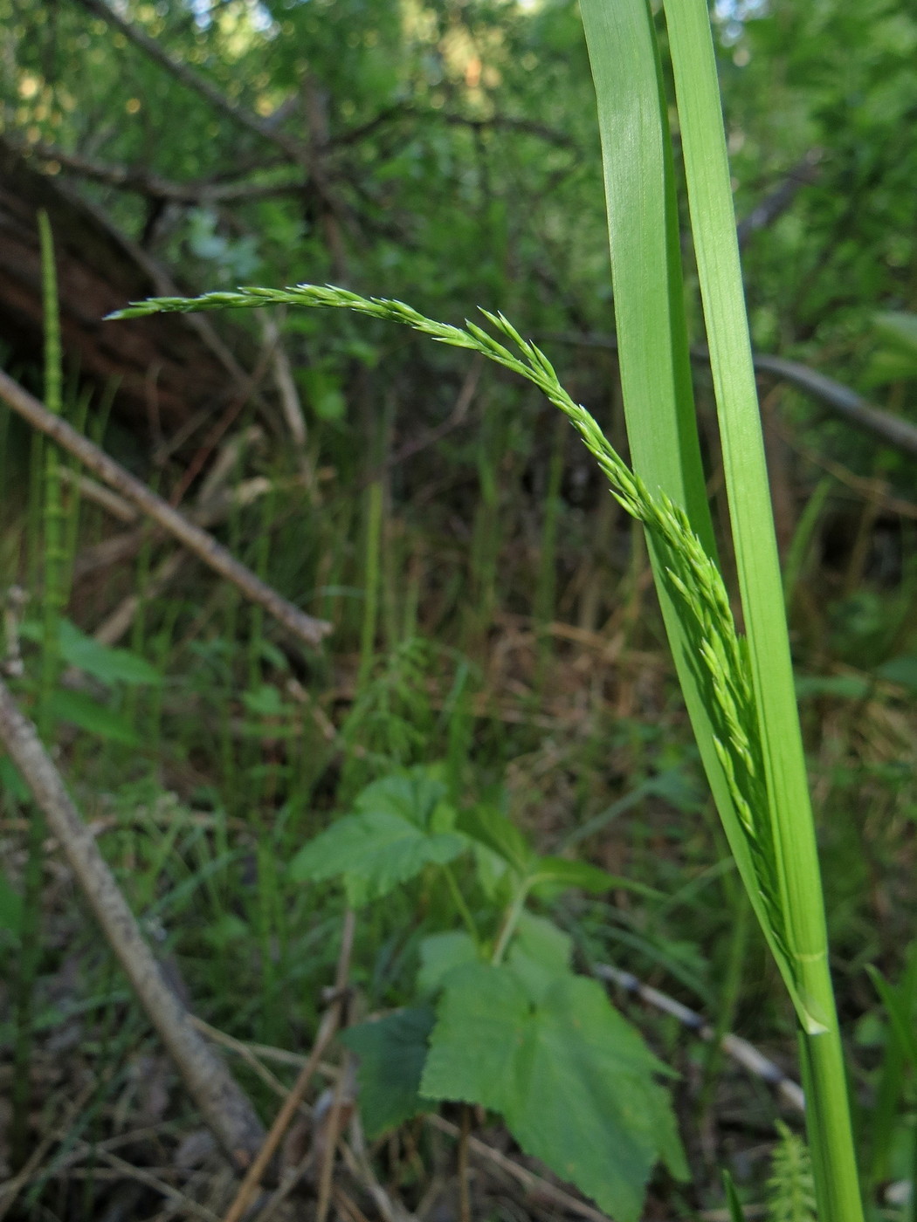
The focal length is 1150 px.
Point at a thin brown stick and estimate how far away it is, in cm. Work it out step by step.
Position in the image: (706, 1034)
Edges: (596, 963), (804, 1097)
Span in the image = sqrt((804 - 596)^2 + (1097 - 963)^2) = 247 px
Real span: about 16.0 cm
Distance = focal length * real span / span in the image = 1150 * 16.0 / 247 = 74.5 cm
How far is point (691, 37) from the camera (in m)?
0.337
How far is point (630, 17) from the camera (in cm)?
34.5
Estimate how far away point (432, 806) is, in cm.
61.1
